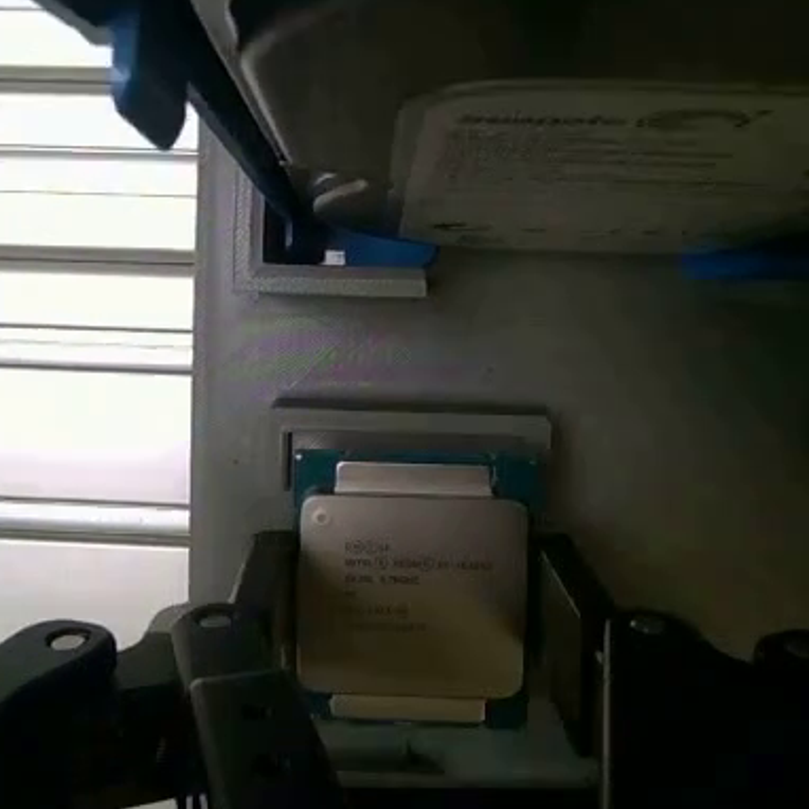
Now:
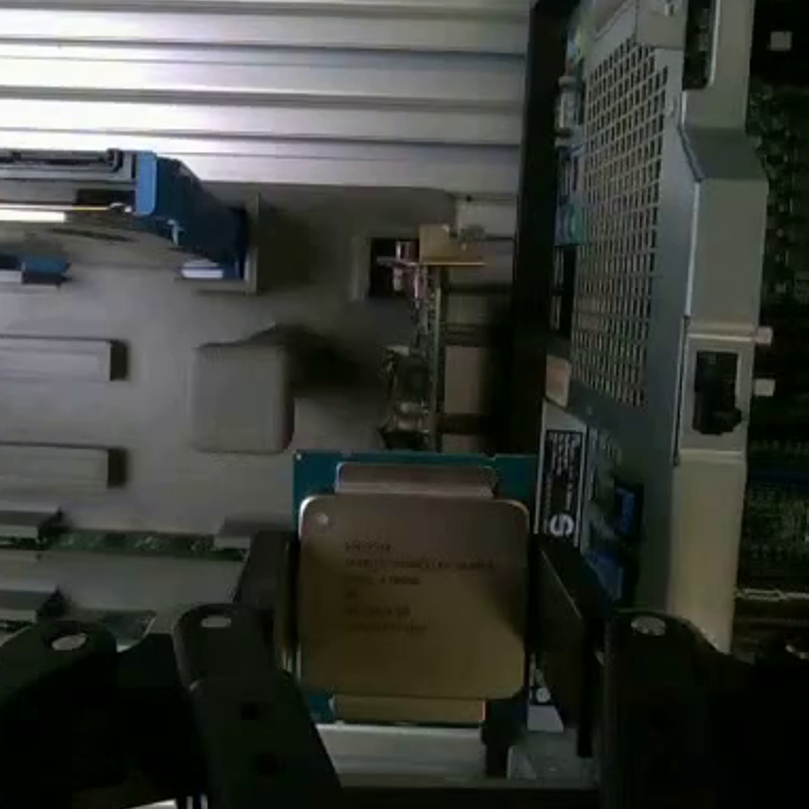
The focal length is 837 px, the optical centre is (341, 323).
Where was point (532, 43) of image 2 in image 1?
out of view
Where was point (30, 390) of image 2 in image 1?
hidden
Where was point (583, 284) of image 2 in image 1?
out of view
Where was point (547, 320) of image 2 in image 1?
out of view
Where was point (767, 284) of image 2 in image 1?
out of view
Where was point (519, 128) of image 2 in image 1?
out of view
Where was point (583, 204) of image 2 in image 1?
out of view
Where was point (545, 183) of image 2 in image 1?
out of view
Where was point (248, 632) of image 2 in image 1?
on the gripper
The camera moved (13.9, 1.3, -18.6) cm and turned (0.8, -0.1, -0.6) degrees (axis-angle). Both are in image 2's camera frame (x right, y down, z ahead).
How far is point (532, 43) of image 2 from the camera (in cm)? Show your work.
In image 1: out of view, so can't triangulate
Depth ≈ 33.9 cm
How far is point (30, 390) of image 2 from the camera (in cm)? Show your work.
In image 1: hidden, so can't triangulate
Depth ≈ 36.2 cm
